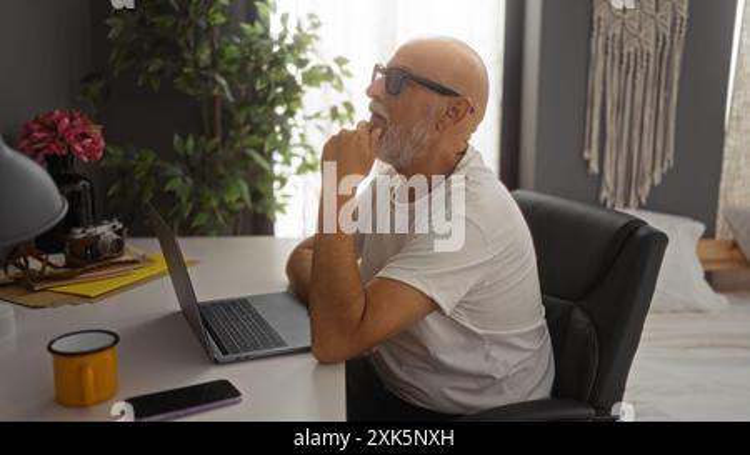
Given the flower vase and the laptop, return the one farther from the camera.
flower vase

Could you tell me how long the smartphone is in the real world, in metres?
0.15

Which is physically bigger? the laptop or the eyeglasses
laptop

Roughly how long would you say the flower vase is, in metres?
0.19

